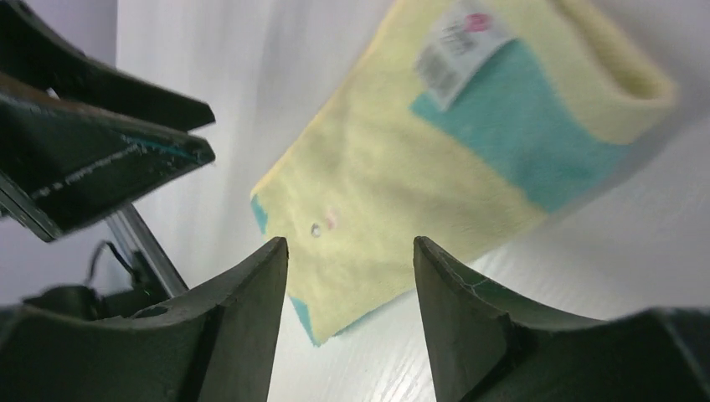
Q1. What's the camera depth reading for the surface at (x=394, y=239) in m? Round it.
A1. 0.20

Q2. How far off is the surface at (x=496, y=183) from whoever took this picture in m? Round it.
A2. 0.16

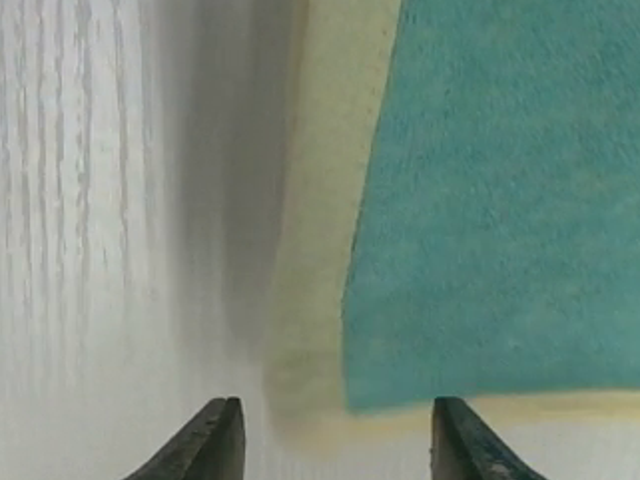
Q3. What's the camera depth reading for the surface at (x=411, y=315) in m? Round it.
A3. 0.19

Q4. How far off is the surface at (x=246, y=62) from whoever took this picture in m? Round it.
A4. 0.17

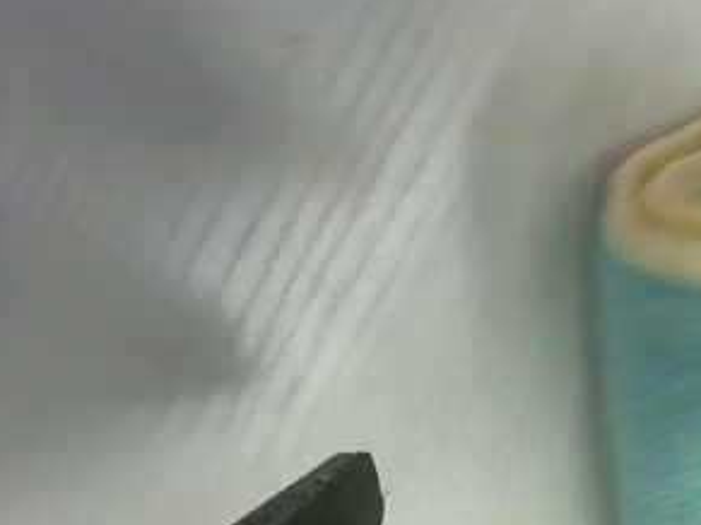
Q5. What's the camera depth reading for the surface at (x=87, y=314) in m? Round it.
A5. 0.14

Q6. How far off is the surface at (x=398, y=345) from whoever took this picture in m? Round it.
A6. 0.17

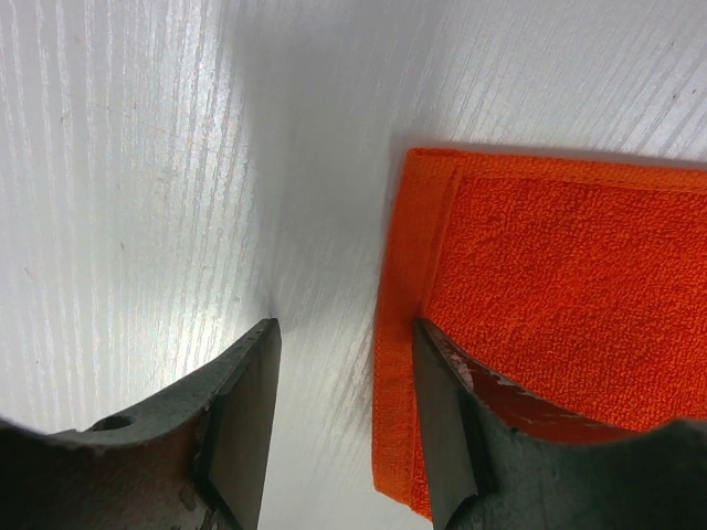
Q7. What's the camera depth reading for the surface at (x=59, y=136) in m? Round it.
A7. 0.11

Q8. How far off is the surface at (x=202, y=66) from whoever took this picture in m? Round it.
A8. 0.10

